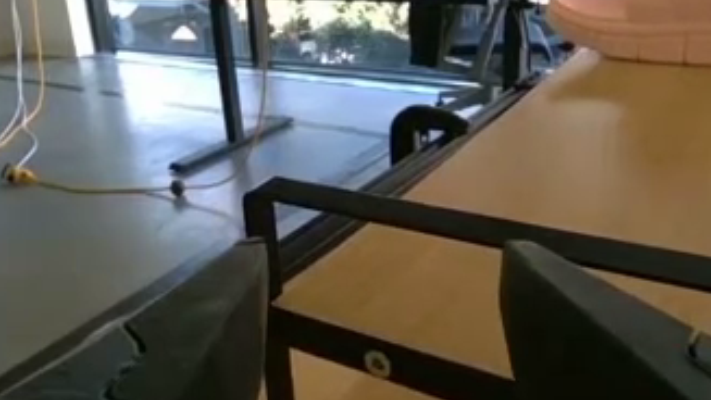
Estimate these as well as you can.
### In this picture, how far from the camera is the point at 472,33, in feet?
8.9

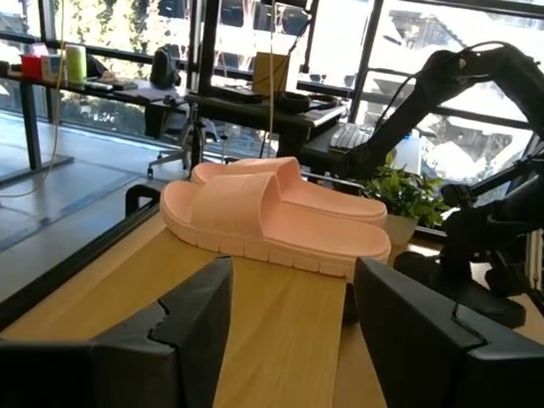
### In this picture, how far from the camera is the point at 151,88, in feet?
7.1

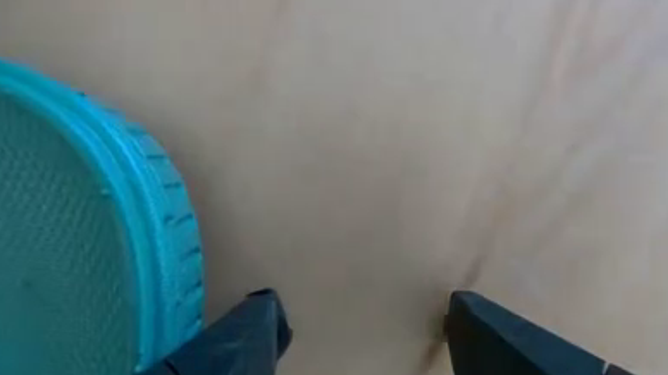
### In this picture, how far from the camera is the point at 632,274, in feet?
0.4

